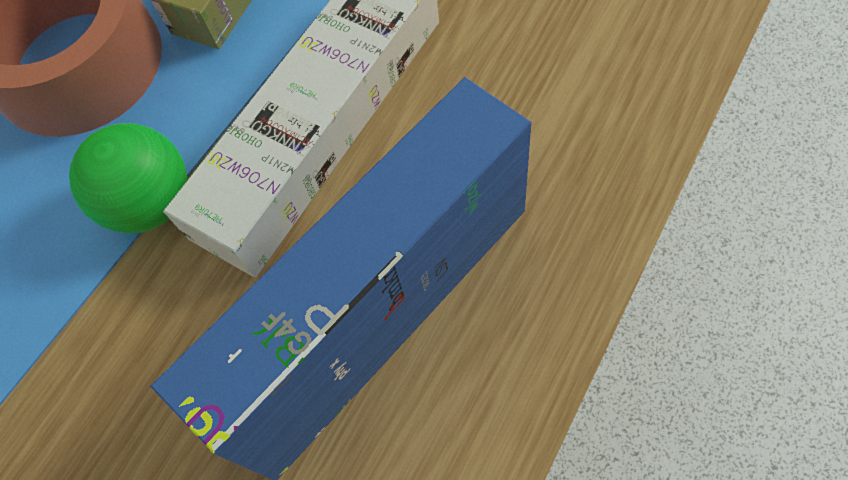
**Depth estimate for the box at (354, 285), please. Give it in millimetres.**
~293 mm

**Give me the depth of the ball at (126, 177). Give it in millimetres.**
~363 mm

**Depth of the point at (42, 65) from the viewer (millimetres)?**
~400 mm

